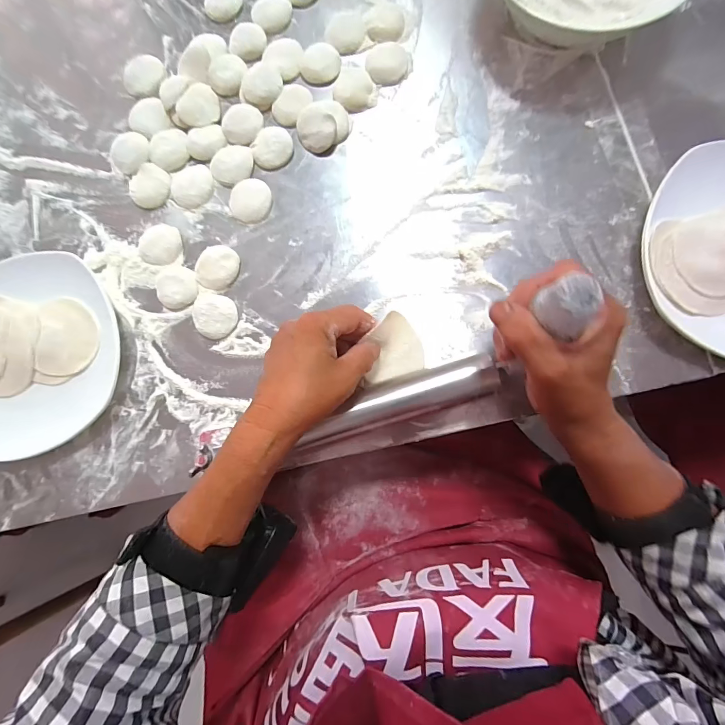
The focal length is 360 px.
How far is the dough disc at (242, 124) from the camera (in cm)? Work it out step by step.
Edge pixels: (242, 103), (242, 145)
Physical size ≈ 4.1 cm
Size in pixels = 145 - 103 = 42 px
Depth = focal length · physical size / size in pixels = 360 · 4.1 / 42 = 35.1 cm
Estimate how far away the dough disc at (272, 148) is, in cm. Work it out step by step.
Edge pixels: (272, 126), (272, 170)
Physical size ≈ 4.2 cm
Size in pixels = 170 - 126 = 44 px
Depth = focal length · physical size / size in pixels = 360 · 4.2 / 44 = 34.4 cm
